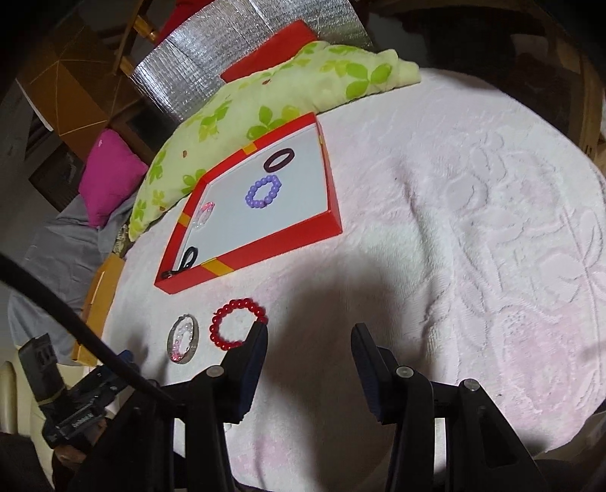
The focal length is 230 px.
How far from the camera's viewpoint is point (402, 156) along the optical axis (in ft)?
0.748

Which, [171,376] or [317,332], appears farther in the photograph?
[171,376]

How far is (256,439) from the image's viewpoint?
0.497 feet

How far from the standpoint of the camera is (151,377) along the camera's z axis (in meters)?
0.246

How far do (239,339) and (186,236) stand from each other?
0.804 ft

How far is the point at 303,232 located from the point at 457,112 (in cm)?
29.3

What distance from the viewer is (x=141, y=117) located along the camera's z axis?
2.436 feet

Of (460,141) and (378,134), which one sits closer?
(460,141)

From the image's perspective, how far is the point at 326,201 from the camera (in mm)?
236

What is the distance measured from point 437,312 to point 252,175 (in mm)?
328

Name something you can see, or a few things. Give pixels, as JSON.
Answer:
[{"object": "red bead bracelet", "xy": [237, 323]}, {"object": "orange box", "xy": [99, 287]}]

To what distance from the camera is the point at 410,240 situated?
0.559 feet

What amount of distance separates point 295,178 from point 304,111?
0.712 feet

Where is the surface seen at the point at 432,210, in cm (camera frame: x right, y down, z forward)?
(10.4, -4.6, 17.0)

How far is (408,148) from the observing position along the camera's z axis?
0.759 feet

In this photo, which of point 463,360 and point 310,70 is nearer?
point 463,360

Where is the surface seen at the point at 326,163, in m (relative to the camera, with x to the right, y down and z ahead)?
(0.021, -0.110, 0.232)

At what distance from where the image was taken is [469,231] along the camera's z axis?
0.482ft
